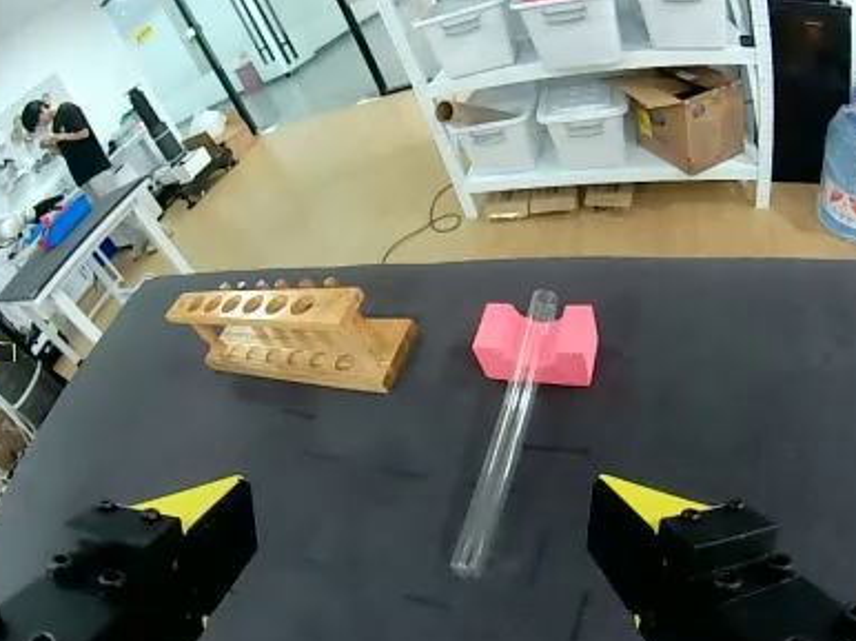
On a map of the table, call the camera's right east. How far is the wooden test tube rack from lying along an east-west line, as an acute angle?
About 17 deg

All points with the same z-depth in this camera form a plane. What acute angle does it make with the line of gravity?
About 42 deg

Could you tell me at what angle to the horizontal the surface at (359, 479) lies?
About 0 deg

